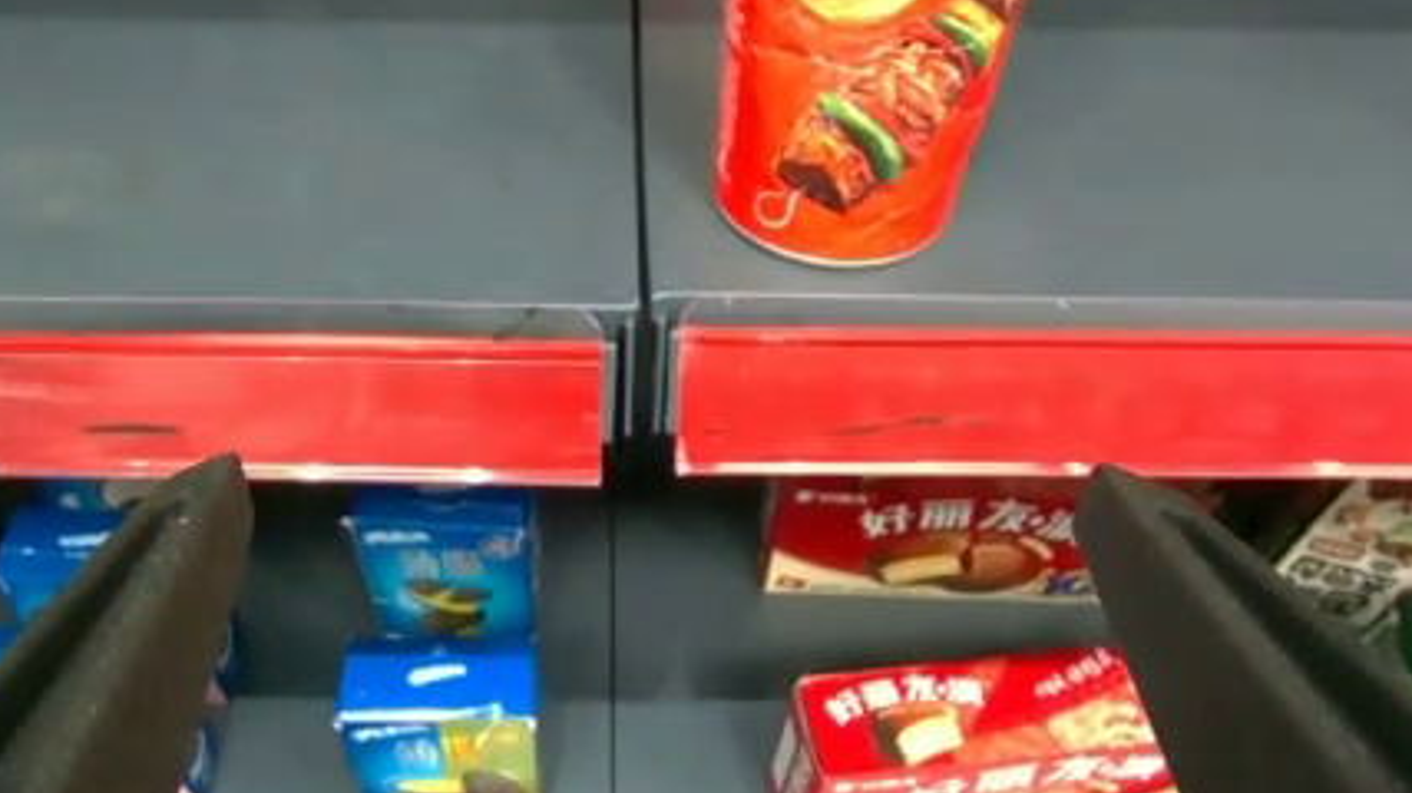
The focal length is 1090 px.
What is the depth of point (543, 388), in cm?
28.0
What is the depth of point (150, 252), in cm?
28.8
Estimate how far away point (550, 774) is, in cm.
58.8
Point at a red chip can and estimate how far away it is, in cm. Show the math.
Pixel: (868, 84)
Edge pixels: (723, 91), (991, 102)
Size in pixels = sqrt((991 - 723)^2 + (102 - 91)^2) = 268 px
Actual size ≈ 6.3 cm
Depth = focal length * actual size / size in pixels = 1090 * 6.3 / 268 = 25.6 cm
